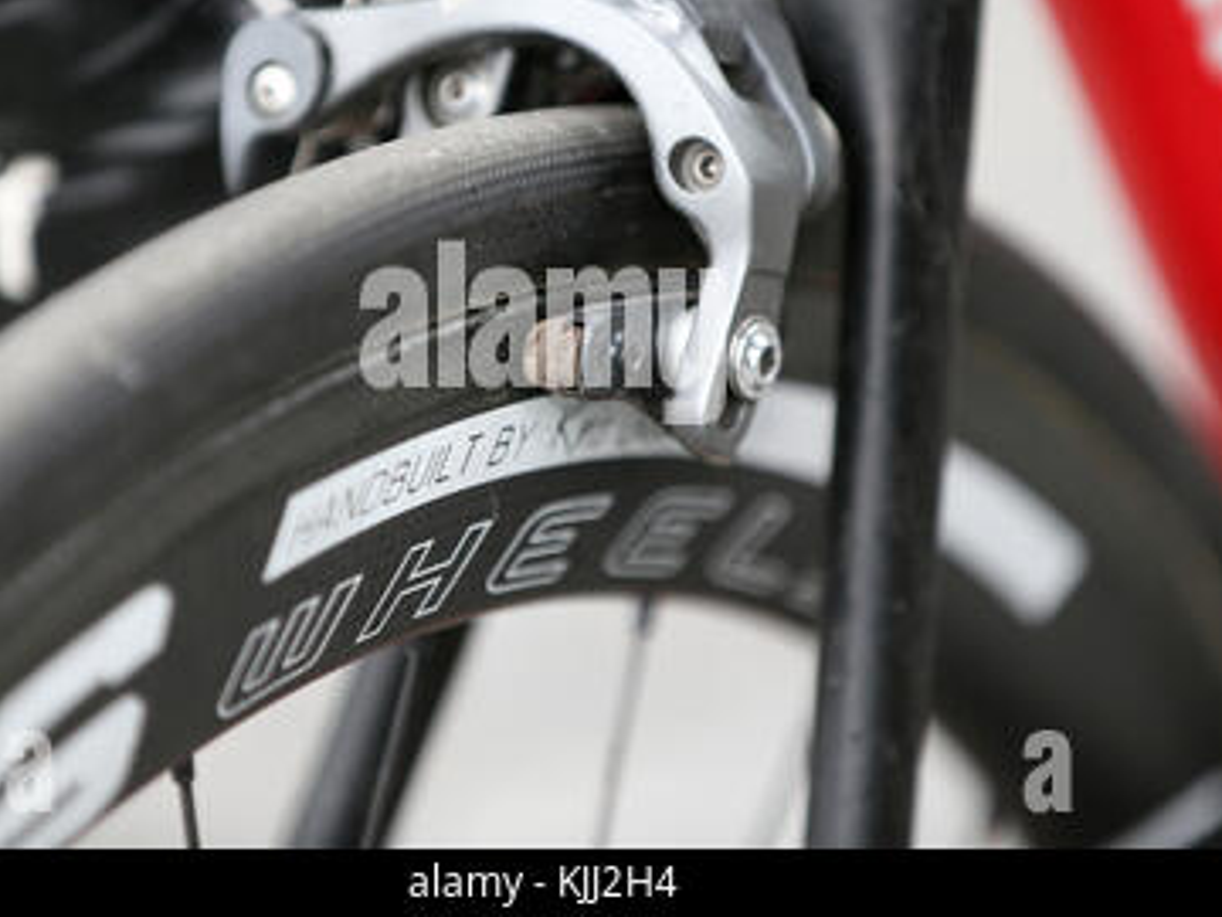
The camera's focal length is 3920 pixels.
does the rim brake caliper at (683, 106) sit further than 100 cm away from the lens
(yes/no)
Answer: No.
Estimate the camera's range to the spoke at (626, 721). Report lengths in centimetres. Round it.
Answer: 71
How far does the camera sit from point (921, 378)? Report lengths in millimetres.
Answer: 544
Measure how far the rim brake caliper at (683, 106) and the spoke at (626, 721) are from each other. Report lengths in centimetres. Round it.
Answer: 20
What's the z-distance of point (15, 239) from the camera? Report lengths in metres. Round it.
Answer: 0.70
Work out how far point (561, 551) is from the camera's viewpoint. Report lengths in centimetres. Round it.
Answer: 57
